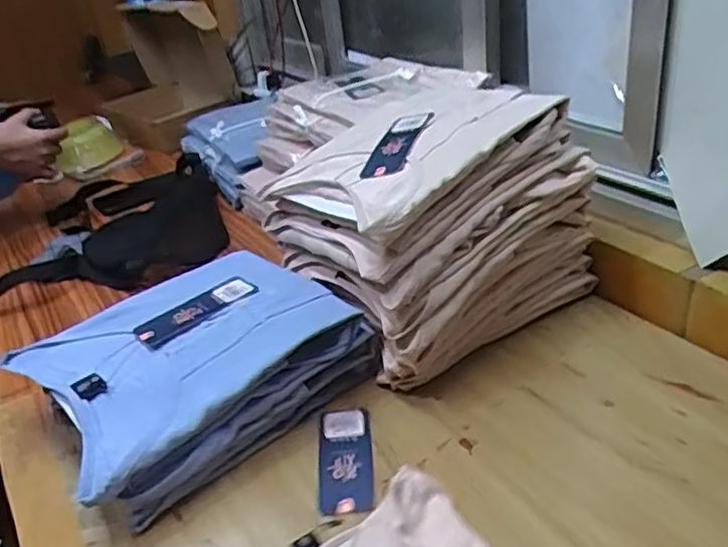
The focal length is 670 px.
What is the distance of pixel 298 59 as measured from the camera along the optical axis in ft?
4.348

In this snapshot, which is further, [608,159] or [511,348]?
[608,159]

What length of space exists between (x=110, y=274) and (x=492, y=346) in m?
0.529

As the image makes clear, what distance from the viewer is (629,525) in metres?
0.489

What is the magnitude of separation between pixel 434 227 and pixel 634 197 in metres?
0.270

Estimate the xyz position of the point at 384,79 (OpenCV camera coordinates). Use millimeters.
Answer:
(30, -284, 981)

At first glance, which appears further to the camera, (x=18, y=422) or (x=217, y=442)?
(x=18, y=422)

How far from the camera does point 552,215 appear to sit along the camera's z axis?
65.6cm

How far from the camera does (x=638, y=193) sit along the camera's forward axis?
0.726 metres

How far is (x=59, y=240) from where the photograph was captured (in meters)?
1.013

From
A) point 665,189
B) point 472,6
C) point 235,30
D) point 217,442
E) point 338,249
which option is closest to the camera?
point 217,442

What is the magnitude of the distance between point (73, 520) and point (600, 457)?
436 mm

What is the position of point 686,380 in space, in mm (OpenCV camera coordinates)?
(293, 98, 609)

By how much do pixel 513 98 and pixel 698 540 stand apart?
0.433 m

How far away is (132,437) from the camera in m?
0.528

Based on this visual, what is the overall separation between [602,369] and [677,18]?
1.143ft

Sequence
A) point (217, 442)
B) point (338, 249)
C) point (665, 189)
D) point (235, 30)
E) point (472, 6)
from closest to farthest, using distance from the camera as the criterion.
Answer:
point (217, 442)
point (338, 249)
point (665, 189)
point (472, 6)
point (235, 30)

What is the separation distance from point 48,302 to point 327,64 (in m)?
0.699

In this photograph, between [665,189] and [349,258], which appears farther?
[665,189]

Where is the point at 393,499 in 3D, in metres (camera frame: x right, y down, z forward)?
(0.023, 0.172, 0.510)

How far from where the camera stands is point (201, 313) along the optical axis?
0.645 metres

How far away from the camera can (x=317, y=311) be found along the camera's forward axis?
2.030 ft

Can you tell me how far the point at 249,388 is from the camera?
57.1 centimetres
